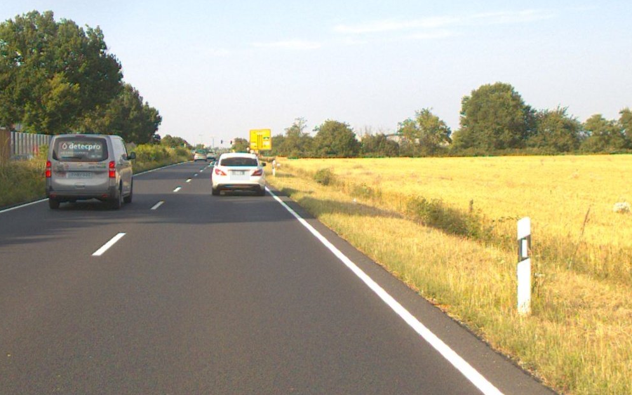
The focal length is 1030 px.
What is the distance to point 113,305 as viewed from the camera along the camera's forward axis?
1012 cm

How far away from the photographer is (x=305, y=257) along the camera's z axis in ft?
48.7

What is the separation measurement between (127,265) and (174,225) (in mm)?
7232

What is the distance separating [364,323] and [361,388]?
8.55 ft

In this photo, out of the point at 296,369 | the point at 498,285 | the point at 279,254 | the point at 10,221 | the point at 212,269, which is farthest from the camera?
the point at 10,221

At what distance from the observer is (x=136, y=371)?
716 centimetres

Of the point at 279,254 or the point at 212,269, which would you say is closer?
the point at 212,269

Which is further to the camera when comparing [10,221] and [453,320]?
[10,221]

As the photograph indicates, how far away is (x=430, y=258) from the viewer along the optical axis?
14.6 metres

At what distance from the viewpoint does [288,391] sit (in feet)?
21.9

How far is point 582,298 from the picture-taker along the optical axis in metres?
11.6

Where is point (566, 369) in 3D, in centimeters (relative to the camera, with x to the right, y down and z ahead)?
(174, 114, 733)

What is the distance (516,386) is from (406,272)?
605cm

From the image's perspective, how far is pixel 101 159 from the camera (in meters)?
24.5

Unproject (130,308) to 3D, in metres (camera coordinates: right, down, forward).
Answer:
(-1.79, 1.03, 9.85)

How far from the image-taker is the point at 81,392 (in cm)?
645

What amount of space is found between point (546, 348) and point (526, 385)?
41.5 inches

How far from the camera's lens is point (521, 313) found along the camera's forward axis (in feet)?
29.8

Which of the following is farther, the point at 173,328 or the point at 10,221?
the point at 10,221

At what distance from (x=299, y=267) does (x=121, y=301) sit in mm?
3923

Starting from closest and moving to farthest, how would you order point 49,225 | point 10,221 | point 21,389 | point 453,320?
1. point 21,389
2. point 453,320
3. point 49,225
4. point 10,221

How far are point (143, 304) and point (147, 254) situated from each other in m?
4.78

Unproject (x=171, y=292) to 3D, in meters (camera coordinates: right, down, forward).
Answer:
(-1.56, 0.97, 11.05)
